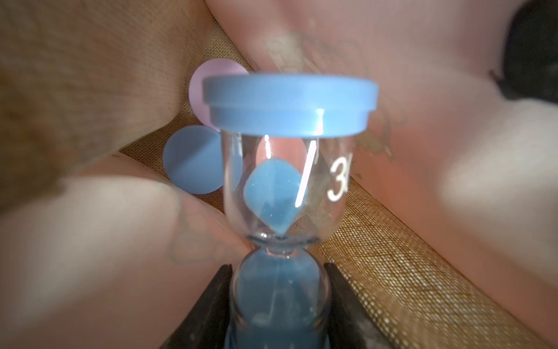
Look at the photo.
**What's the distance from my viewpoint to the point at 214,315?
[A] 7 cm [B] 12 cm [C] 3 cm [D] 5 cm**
[A] 7 cm

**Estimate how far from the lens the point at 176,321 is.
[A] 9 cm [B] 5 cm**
[A] 9 cm

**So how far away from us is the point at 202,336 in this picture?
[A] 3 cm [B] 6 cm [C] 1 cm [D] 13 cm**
[B] 6 cm

